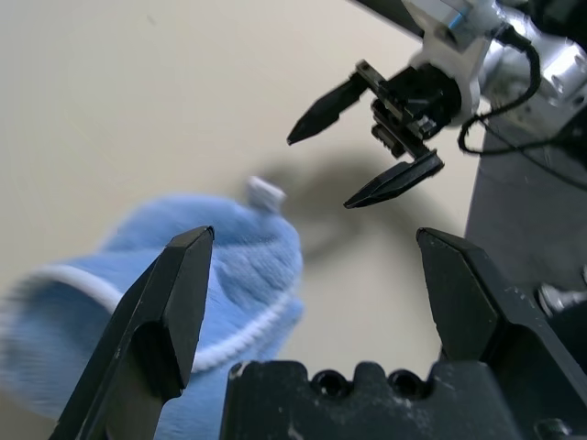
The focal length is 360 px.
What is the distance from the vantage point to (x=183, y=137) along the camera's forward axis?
32.5 centimetres

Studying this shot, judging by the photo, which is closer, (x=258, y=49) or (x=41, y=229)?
(x=41, y=229)

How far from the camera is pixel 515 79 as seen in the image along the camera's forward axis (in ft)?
0.883

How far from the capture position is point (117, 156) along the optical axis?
29.4 centimetres

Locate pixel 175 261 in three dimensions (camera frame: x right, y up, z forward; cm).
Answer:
(-3.0, -1.0, 9.2)

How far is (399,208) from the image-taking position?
362 mm

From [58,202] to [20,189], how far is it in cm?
2.7

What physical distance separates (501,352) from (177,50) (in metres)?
0.405

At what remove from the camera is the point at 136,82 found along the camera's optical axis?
1.121 feet

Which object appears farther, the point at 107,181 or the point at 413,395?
the point at 107,181

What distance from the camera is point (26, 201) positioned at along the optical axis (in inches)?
9.98

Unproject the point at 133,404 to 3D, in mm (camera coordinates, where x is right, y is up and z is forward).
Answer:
(-31, -36, 71)

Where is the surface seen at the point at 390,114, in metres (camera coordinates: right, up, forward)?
(0.079, 0.088, 0.295)

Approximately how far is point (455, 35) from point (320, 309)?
0.207 m

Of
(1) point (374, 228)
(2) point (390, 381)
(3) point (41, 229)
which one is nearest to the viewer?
(2) point (390, 381)

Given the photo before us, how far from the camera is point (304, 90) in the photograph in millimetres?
408

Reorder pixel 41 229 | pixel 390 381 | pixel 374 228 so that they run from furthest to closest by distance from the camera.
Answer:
1. pixel 374 228
2. pixel 41 229
3. pixel 390 381

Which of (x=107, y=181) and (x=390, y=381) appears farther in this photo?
(x=107, y=181)

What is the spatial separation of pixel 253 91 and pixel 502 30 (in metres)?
0.242

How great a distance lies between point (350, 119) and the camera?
40.2 centimetres

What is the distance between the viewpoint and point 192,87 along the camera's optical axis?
0.360 metres

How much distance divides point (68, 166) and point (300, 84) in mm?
252

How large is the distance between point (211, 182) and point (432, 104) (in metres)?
0.186
